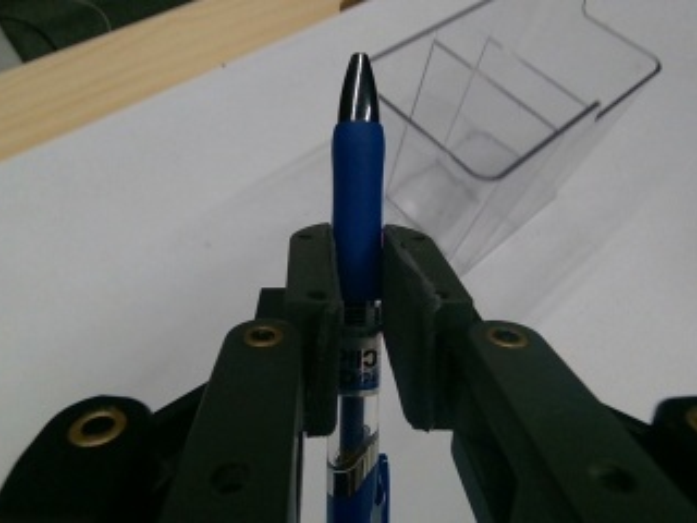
Query: How far away does the spot at pixel (369, 449) sit from the point where this was shot? Roughly is fine.
Result: about 4 inches
Query: The spot at pixel (221, 460) or the spot at pixel (397, 94), farther from camera?
Result: the spot at pixel (397, 94)
Query: How much distance lies between the spot at pixel (462, 373) and the spot at pixel (140, 295), point to point? Roughly is fine.
Result: about 7 inches
Query: Verify: the spot at pixel (462, 373) has smaller depth from the camera than the spot at pixel (554, 317). True or false?
Result: true
Query: Can you tell how far the spot at pixel (140, 295) is from the camera? Roughly is fine.
Result: about 8 inches
